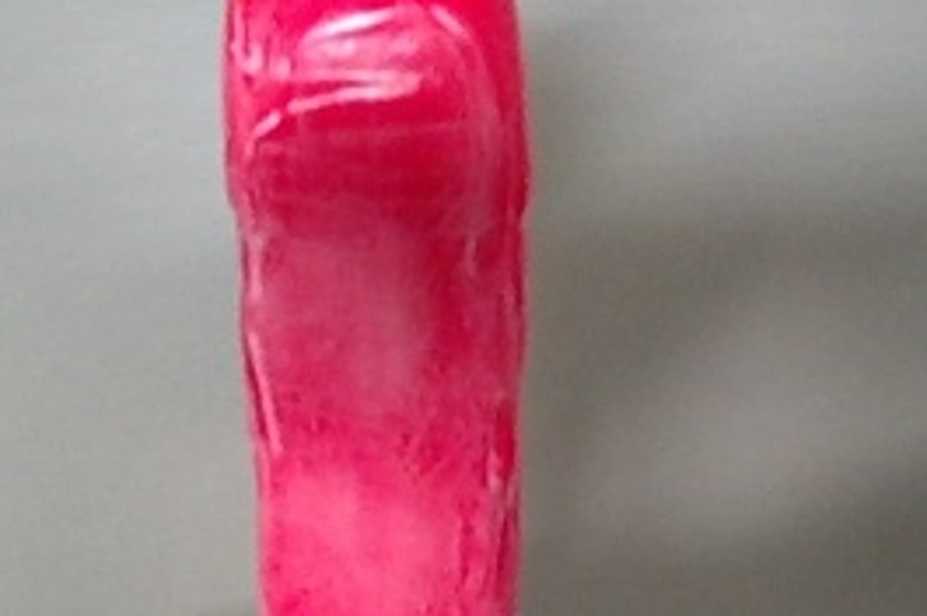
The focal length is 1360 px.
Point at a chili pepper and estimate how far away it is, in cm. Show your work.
Position in the image: (376, 92)
Edge pixels: (250, 374), (519, 374)
Size in pixels = 519 - 250 = 269 px
Actual size ≈ 2.6 cm
Depth = focal length × actual size / size in pixels = 1360 × 2.6 / 269 = 13.1 cm
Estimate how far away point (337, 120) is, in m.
0.121
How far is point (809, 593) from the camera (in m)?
0.210
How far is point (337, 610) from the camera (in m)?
0.134
